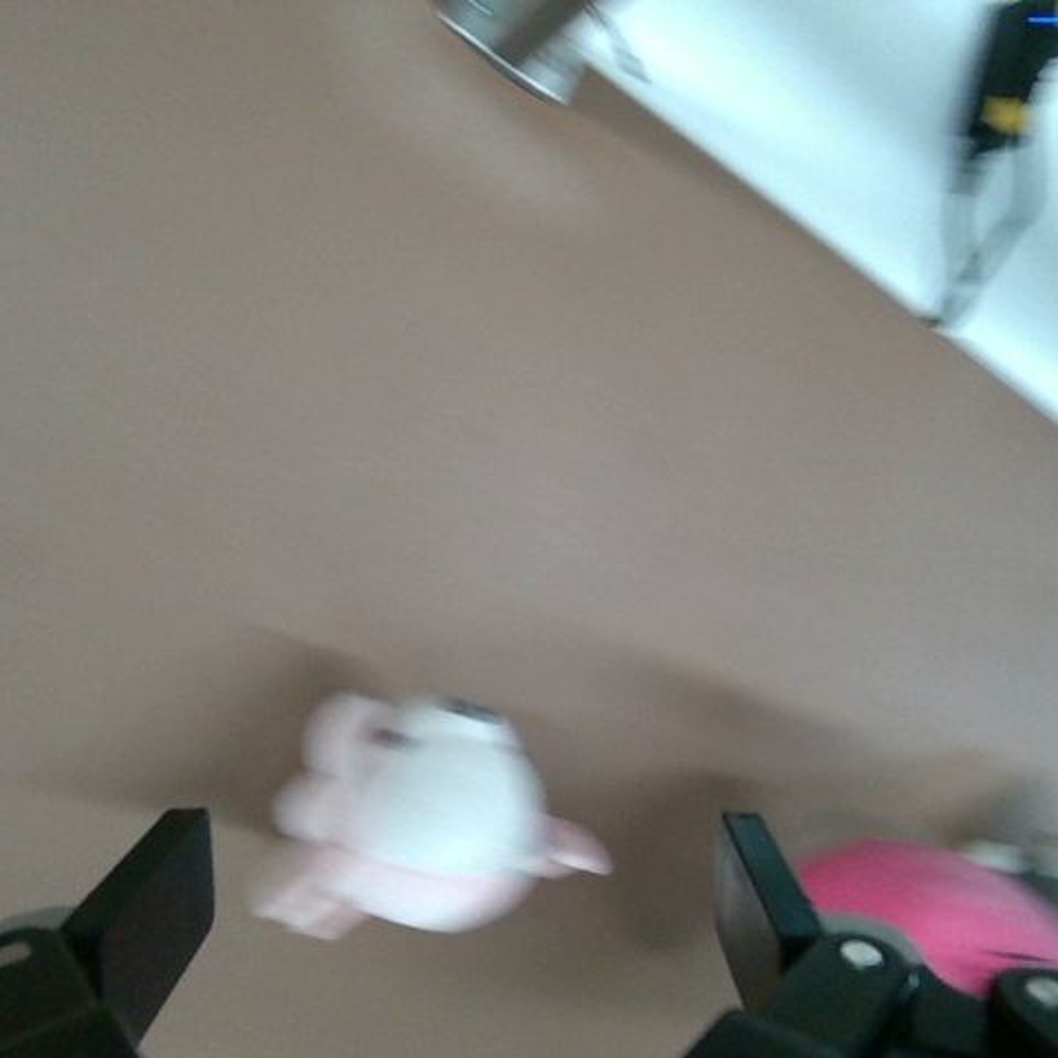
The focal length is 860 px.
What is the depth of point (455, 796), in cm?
39.5
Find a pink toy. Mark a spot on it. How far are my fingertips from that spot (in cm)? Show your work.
Where the fingertips would meet: pixel (464, 861), depth ≈ 16.4 cm
Pink toy: pixel (415, 814), depth ≈ 39.3 cm
Forward = object depth - fingertip depth = 39.3 - 16.4 = 22.9 cm
Right of the fingertips ≈ -3.7 cm
Down from the fingertips ≈ 6.5 cm
Straight-line distance = √(forward² + right² + down²) = √(22.9² + (-3.7)² + 6.5²) = 24.1 cm
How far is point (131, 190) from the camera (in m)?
0.451
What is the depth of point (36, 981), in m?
0.099
